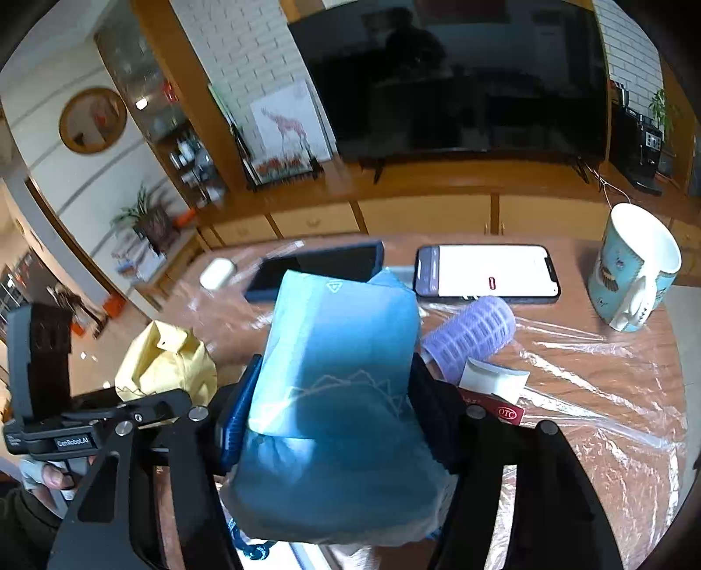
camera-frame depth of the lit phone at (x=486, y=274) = 8.7 in.
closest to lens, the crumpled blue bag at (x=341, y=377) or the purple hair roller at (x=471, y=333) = The crumpled blue bag.
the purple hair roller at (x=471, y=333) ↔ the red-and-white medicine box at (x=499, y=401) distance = 2.2 in.
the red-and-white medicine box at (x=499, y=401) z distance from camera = 4.8 in.
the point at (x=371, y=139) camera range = 38.6 in.
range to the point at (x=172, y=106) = 45.5 in.
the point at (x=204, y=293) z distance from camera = 14.3 in.
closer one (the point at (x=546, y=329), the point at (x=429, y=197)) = The point at (x=546, y=329).
